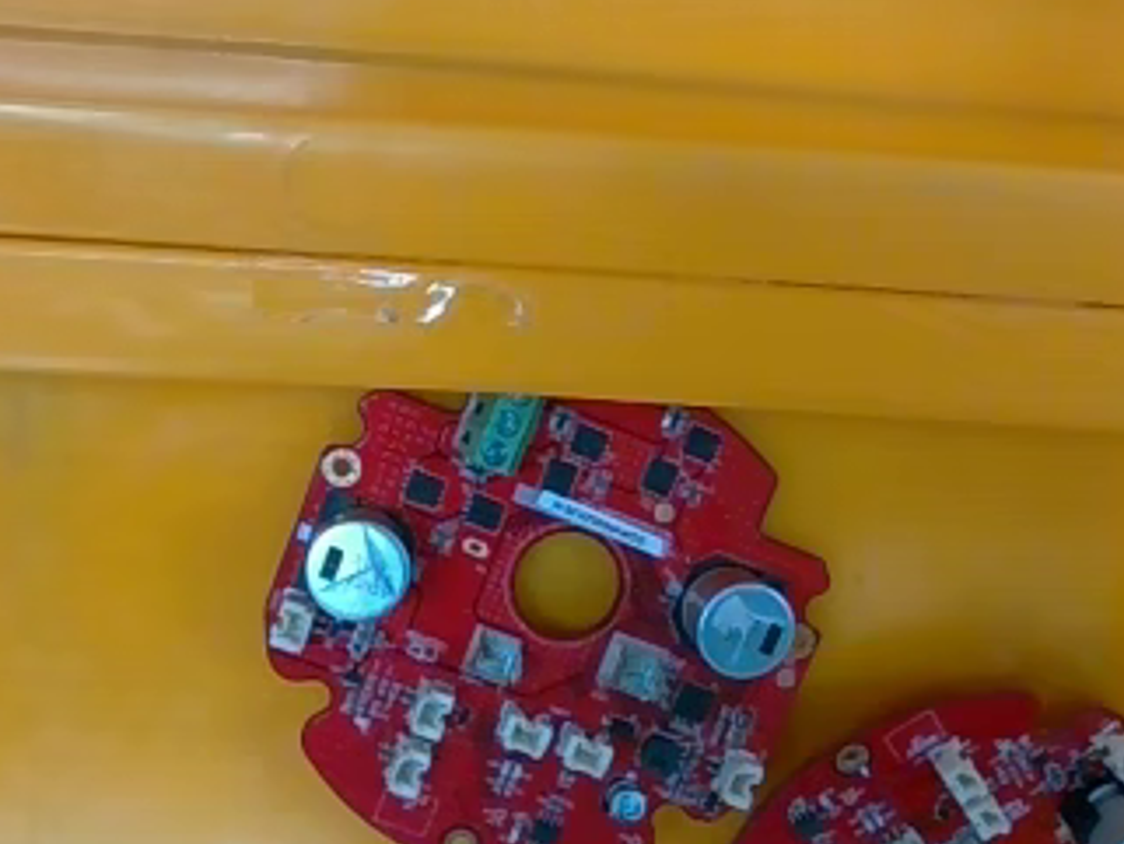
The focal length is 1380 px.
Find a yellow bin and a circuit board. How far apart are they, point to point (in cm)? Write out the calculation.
Yellow bin: pixel (1034, 57), depth: about 21.3 cm
Circuit board: pixel (397, 569), depth: about 21.8 cm
Offset across the image: about 12.7 cm
Depth offset = 21.8 - 21.3 = 0.5 cm
Distance = sqrt(offset across the image^2 + depth offset^2) = sqrt(12.7^2 + 0.5^2) = 12.7 cm
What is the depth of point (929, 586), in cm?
24.5
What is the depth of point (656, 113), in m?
0.207
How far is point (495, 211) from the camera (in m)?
0.156
